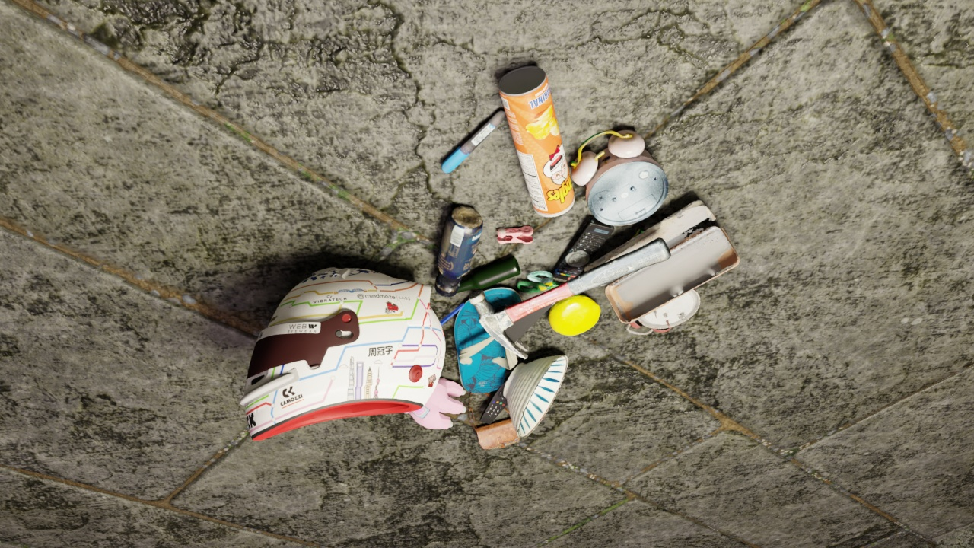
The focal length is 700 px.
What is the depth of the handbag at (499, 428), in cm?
144.7
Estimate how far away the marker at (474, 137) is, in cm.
96.1
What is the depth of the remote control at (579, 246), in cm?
113.1
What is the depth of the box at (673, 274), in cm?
111.1
